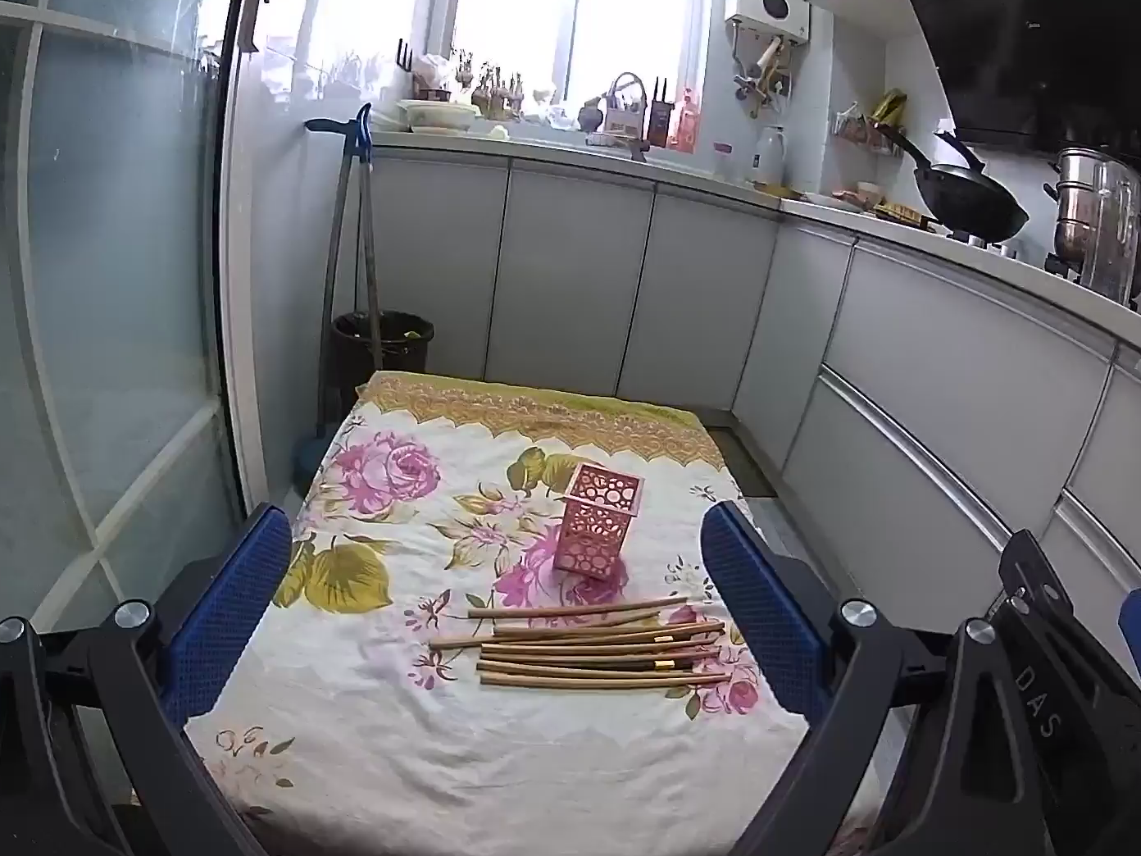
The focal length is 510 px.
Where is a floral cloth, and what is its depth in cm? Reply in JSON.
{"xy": [406, 770], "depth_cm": 28.2}
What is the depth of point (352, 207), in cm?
125.3
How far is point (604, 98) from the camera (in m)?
1.69
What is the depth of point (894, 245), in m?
0.78
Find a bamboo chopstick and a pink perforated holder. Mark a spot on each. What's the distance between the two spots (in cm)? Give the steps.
Bamboo chopstick: at (488, 677), depth ≈ 37.8 cm
Pink perforated holder: at (602, 503), depth ≈ 48.0 cm
Offset in the image plane ≈ 17.3 cm
Depth offset = 48.0 - 37.8 = 10.2 cm
Distance = √(offset in the image plane² + depth offset²) = √(17.3² + 10.2²) = 20.1 cm
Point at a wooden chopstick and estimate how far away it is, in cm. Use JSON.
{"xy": [656, 603], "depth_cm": 48.0}
